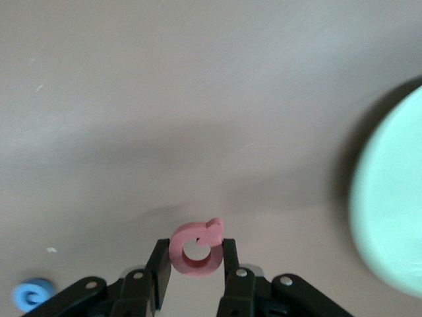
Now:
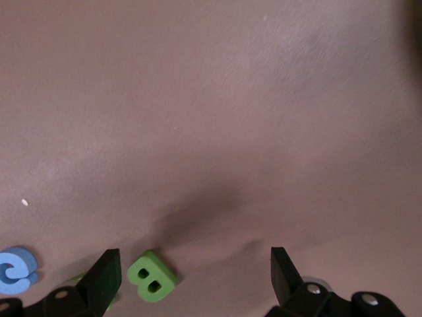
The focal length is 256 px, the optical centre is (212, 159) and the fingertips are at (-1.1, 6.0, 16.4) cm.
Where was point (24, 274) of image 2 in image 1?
[44, 299]
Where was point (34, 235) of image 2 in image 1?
[53, 269]
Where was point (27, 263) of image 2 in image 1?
[48, 291]
